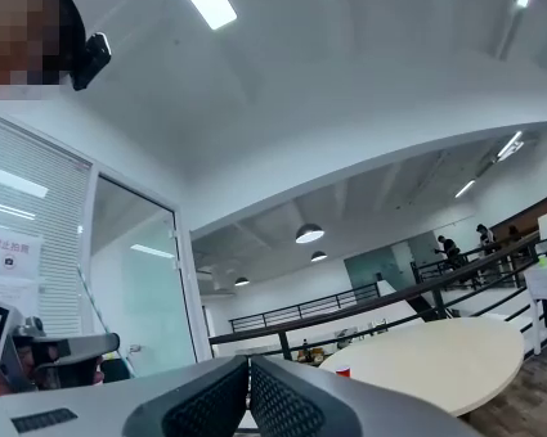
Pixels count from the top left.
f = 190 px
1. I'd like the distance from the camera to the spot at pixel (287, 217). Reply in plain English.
From where the picture was taken, the spot at pixel (287, 217) is about 5.485 m away.
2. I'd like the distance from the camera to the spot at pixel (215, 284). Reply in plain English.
From where the picture was taken, the spot at pixel (215, 284) is about 4.581 m away.
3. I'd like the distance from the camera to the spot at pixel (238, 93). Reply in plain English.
From where the picture was taken, the spot at pixel (238, 93) is about 2.261 m away.
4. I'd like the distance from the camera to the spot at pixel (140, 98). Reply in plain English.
From where the picture was taken, the spot at pixel (140, 98) is about 1.849 m away.
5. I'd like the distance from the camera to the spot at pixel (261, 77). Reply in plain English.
From where the picture was taken, the spot at pixel (261, 77) is about 2.190 m away.
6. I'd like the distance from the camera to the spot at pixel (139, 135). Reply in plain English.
From where the picture was taken, the spot at pixel (139, 135) is about 1.688 m away.
